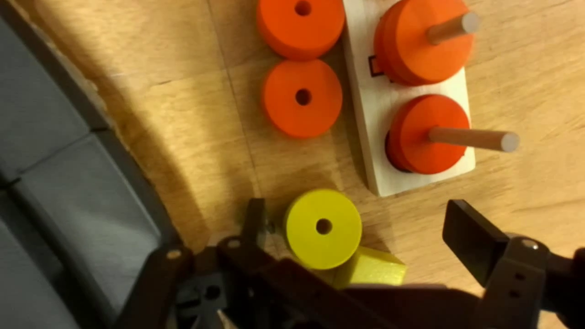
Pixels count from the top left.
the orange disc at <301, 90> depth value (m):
0.152
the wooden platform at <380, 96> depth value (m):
0.154
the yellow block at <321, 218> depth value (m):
0.150
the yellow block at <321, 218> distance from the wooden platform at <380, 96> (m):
0.062
